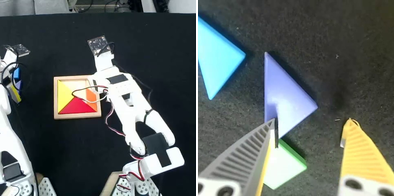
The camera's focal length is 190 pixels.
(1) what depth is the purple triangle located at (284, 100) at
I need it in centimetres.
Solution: roughly 11.2 centimetres
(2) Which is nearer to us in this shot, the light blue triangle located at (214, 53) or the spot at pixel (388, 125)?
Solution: the light blue triangle located at (214, 53)
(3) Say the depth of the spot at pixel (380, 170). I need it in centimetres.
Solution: roughly 8.6 centimetres
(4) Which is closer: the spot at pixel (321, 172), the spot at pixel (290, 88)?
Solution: the spot at pixel (290, 88)
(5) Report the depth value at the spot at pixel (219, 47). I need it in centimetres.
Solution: roughly 9.4 centimetres
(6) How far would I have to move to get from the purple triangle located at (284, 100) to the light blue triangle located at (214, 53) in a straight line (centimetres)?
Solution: roughly 4.7 centimetres
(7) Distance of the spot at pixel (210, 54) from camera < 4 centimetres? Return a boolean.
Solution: false
